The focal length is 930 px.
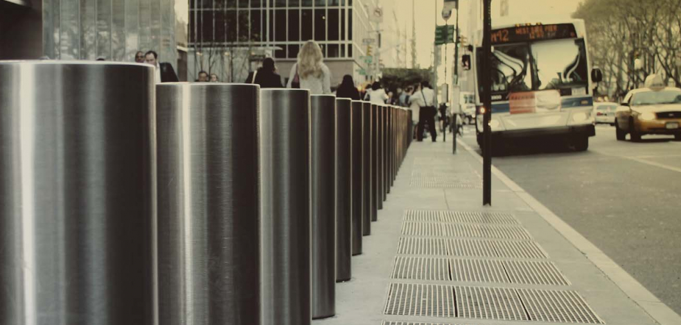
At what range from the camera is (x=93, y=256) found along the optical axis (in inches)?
70.7

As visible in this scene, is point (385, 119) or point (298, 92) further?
point (385, 119)

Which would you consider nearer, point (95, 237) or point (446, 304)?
point (95, 237)

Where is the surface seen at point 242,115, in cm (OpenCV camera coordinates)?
(-27, -13, 259)

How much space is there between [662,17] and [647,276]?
56570mm

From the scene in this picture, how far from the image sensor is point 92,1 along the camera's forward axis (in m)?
27.8

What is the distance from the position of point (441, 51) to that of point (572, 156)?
4529 cm

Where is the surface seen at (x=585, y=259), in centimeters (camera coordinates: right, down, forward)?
(171, 68, 647)

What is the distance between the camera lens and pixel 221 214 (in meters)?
2.57

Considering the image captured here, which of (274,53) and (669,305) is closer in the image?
(669,305)

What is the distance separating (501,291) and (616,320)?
811 millimetres

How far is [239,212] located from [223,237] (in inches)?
3.3

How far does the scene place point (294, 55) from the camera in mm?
72311

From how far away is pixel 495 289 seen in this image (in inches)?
208

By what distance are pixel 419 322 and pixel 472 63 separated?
19.9m

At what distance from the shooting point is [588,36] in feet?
258

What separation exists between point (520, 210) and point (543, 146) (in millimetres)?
17453

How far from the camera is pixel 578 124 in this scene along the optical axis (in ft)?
74.1

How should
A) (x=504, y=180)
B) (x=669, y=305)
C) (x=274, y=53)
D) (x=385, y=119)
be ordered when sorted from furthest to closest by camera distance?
(x=274, y=53), (x=504, y=180), (x=385, y=119), (x=669, y=305)

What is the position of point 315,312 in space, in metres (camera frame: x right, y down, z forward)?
(-0.12, 0.72, 4.47)

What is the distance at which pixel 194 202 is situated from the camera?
8.39 ft

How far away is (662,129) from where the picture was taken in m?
27.1

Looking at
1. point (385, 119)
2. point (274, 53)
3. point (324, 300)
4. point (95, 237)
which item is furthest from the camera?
point (274, 53)
